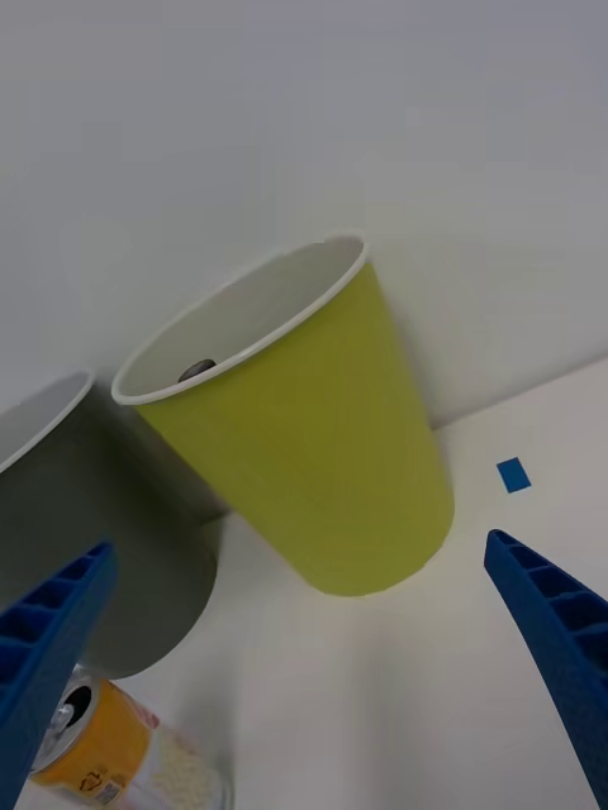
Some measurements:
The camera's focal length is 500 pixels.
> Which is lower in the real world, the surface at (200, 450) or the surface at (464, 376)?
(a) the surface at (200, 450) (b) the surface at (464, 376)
(b)
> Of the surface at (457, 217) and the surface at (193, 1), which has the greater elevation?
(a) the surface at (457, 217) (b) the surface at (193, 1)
(b)
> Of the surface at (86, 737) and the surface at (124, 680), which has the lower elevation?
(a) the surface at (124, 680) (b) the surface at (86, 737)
(a)
